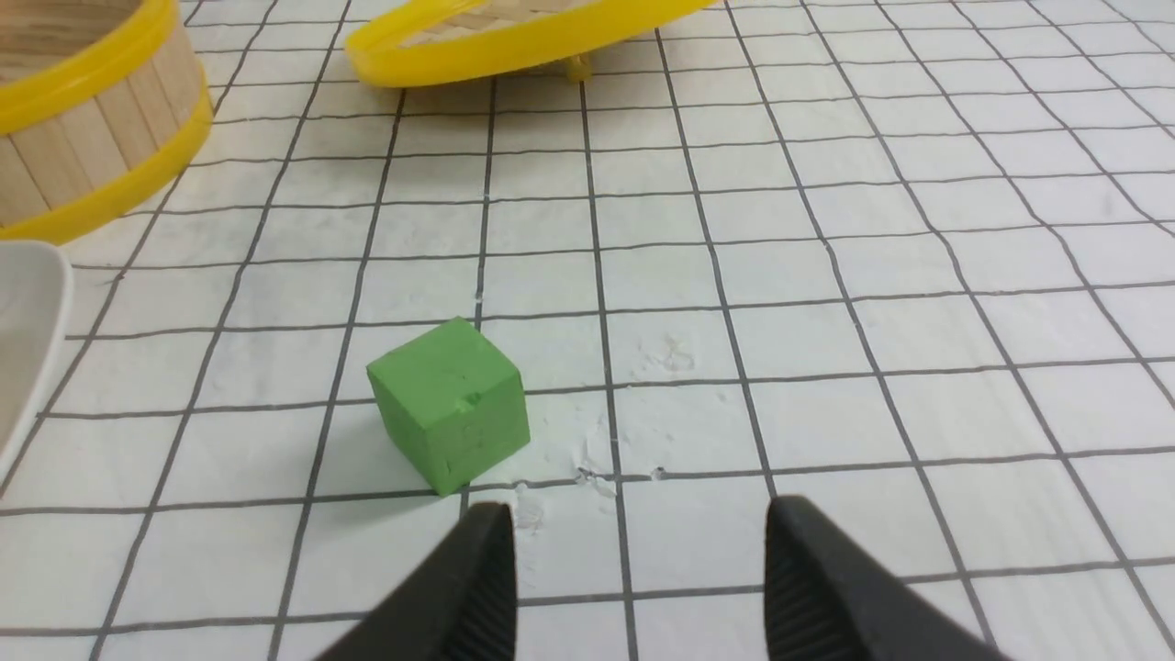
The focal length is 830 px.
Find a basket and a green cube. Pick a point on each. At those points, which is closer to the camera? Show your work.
Basket: at (91, 139), depth: about 34.6 cm
Green cube: at (449, 404), depth: about 23.8 cm
Compare the depths: 23.8 < 34.6
Closer: green cube
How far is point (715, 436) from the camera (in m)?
0.272
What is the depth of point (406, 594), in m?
0.089
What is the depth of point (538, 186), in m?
0.378
